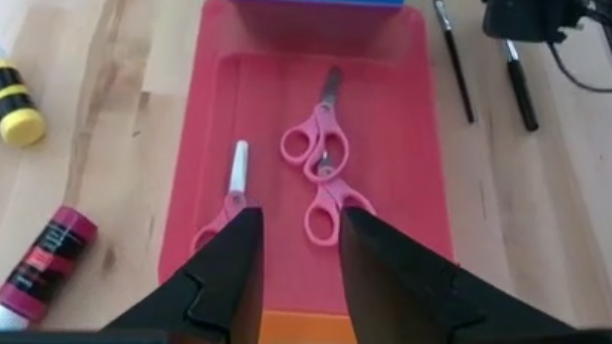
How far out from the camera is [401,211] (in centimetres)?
40.1

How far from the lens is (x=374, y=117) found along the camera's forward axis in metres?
0.437

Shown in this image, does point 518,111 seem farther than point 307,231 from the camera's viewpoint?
Yes

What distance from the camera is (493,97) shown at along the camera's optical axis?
0.460 metres

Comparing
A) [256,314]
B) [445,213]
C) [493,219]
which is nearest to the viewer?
[256,314]

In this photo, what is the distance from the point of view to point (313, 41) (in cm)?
44.8

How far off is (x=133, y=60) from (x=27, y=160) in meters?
0.131

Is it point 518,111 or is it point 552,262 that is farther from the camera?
point 518,111

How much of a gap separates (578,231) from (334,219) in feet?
0.650

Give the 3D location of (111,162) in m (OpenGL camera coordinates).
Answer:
(-0.163, 0.008, -0.393)

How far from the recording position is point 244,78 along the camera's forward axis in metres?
0.441

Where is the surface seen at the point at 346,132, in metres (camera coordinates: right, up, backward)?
(0.034, 0.035, -0.427)

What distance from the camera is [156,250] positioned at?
36.6 centimetres

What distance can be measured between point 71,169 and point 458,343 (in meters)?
0.390

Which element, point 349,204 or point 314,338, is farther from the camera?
point 349,204

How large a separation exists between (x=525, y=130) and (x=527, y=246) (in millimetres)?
108

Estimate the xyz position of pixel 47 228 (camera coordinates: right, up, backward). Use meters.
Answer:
(-0.186, -0.041, -0.334)

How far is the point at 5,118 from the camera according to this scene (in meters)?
0.364

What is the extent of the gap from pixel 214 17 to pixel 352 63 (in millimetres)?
136

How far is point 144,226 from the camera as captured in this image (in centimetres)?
37.3

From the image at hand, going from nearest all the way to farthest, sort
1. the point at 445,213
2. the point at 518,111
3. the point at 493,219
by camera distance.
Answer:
the point at 445,213 → the point at 493,219 → the point at 518,111

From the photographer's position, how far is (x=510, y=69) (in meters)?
0.472

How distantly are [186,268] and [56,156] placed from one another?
37.1cm
